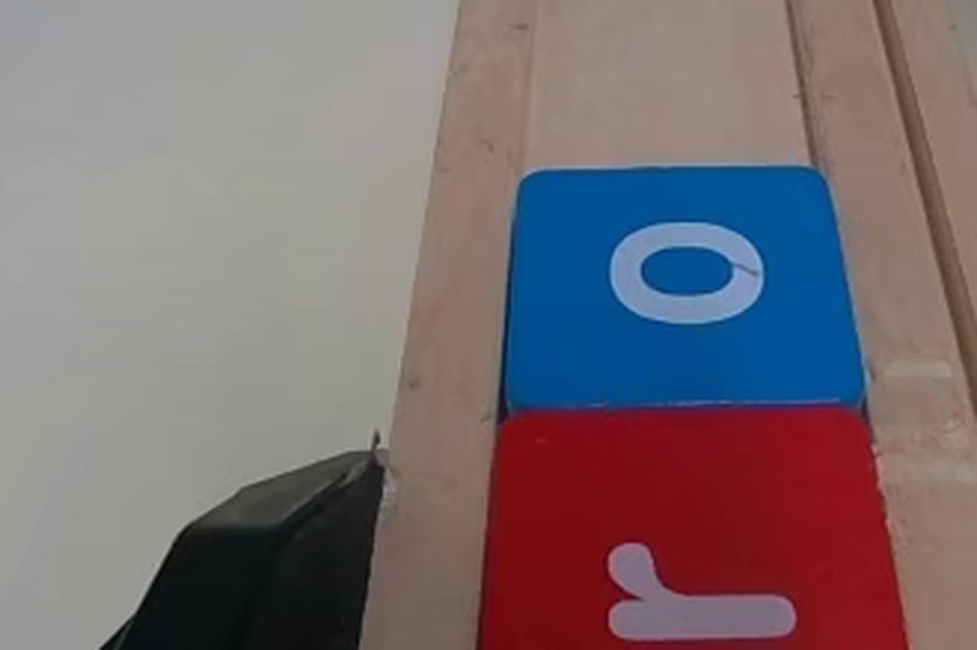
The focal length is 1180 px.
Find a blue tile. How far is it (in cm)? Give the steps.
Position in the image: (663, 286)
Opposite edges: (513, 291), (848, 284)
Size in the image = sqrt((848 - 513)^2 + (291 - 284)^2) = 335 px
Physical size ≈ 3.1 cm
Depth = focal length * physical size / size in the image = 1180 * 3.1 / 335 = 10.9 cm
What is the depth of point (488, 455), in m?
0.100
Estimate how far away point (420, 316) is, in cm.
11.3
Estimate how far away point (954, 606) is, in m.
0.090
